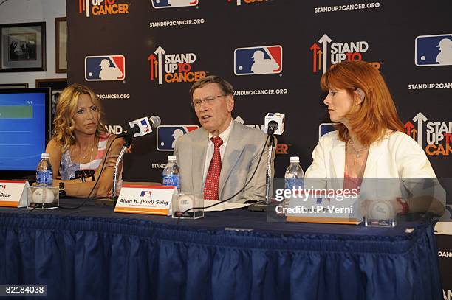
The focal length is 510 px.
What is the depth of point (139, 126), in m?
2.111
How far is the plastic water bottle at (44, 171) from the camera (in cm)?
214.8
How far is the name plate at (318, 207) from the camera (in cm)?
152.7
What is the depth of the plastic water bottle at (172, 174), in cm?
202.3
